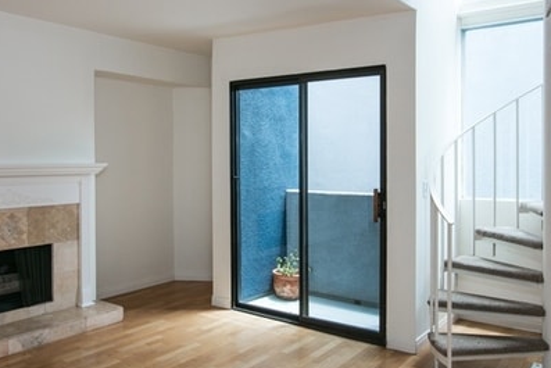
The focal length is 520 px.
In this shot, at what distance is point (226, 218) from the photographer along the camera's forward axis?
15.4 ft

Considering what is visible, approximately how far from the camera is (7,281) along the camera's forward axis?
13.0 feet

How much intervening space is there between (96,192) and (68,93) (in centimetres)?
116

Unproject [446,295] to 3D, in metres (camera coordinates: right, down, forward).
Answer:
(1.11, 0.72, 3.42)

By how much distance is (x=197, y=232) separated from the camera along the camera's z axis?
5.83 m

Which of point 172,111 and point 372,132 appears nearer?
point 372,132

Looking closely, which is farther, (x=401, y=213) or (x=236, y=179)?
(x=236, y=179)

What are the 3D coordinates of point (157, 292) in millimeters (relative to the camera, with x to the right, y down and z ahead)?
(-1200, 1097, 5332)

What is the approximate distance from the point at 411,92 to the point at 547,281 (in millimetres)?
1507

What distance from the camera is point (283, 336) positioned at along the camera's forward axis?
402 cm

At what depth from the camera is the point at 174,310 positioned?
4709 mm

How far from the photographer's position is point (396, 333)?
378cm

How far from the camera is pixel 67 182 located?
4.23 meters

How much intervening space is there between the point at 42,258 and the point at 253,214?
1750mm

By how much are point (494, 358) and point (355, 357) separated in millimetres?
902

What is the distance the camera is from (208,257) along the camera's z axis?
5.84 m

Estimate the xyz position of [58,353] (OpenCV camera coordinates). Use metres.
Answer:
(-1.50, 1.17, 3.66)

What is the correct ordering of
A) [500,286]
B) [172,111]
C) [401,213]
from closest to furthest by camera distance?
1. [401,213]
2. [500,286]
3. [172,111]

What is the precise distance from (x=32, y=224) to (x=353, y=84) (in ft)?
8.85

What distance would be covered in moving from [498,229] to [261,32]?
243 centimetres

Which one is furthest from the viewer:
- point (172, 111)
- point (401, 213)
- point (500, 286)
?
point (172, 111)

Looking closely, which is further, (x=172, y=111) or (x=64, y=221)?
(x=172, y=111)

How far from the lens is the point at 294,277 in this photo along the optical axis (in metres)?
4.47
